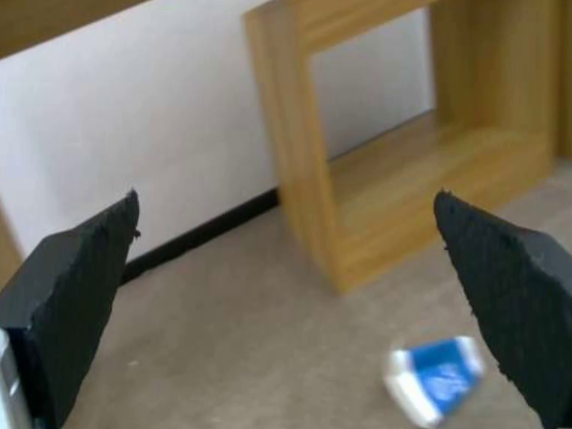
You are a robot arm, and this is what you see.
Please compute the straight-line distance between point x=8, y=182 and point x=246, y=141.
[A] 116.2 centimetres [B] 68.0 centimetres
B
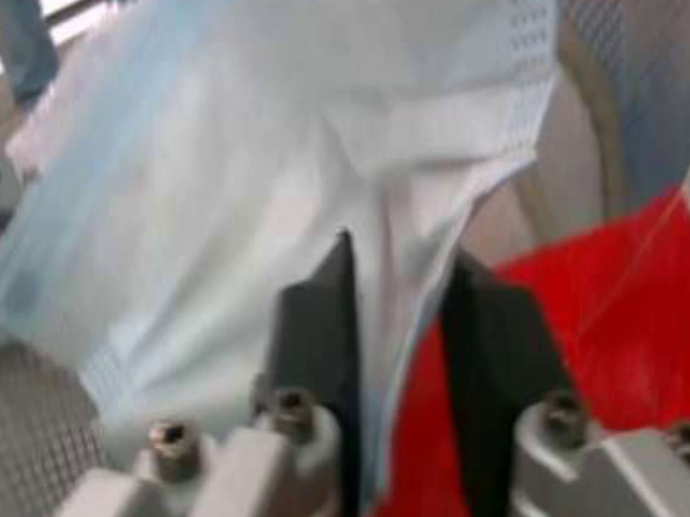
Please compute the straight-line distance between point x=249, y=108 and point x=296, y=64. (in centimeters)
1.5 centimetres
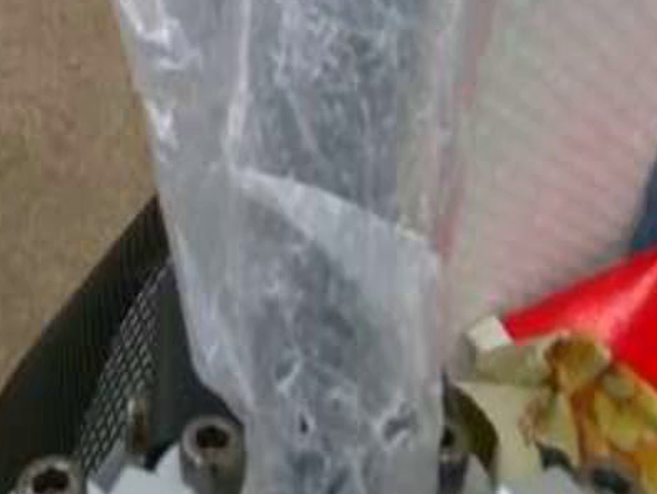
Please compute the straight-line distance between point x=68, y=149 and point x=107, y=111.
[A] 2.2 centimetres [B] 3.7 centimetres [C] 1.3 centimetres [D] 0.8 centimetres
B
